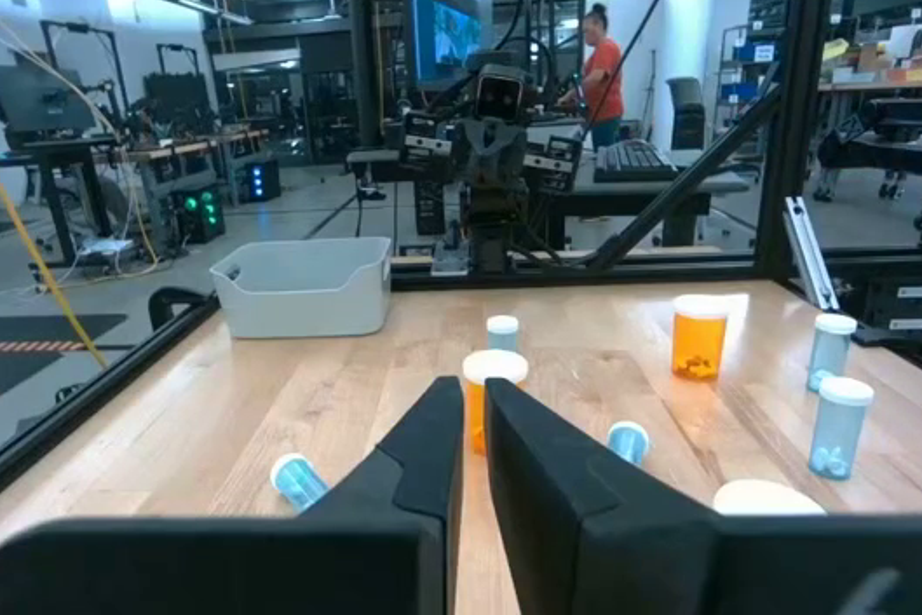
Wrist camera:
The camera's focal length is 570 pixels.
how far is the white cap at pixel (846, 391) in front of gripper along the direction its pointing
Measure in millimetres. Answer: 205
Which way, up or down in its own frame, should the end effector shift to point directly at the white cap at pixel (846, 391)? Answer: down
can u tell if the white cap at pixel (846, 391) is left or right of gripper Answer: right
